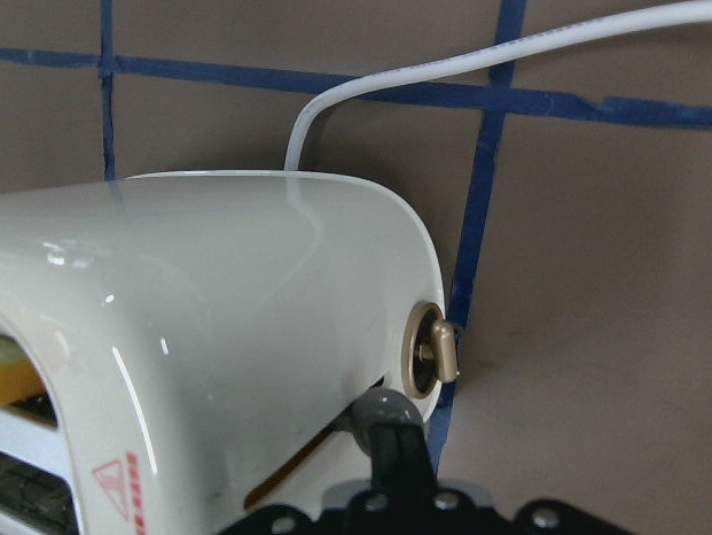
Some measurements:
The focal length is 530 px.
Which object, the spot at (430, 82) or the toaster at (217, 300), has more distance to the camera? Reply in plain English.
The spot at (430, 82) is farther.
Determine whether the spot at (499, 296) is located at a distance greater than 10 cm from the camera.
yes
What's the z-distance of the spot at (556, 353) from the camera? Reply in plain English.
About 23.2 cm.
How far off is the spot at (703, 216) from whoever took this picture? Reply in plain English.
Maybe 19.4 cm.
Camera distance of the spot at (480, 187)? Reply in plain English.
That's 23.2 cm.
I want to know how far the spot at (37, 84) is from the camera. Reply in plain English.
Roughly 36.0 cm.
